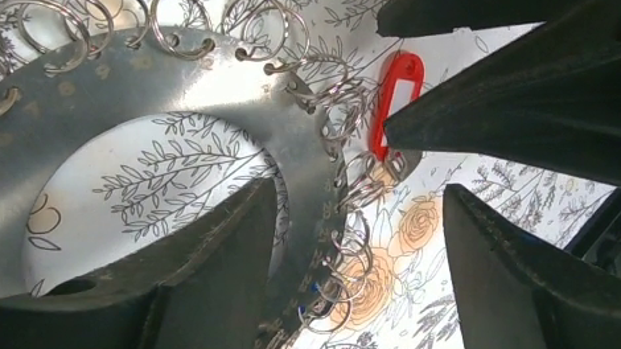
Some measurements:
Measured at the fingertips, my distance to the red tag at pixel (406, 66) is 0.09 m.
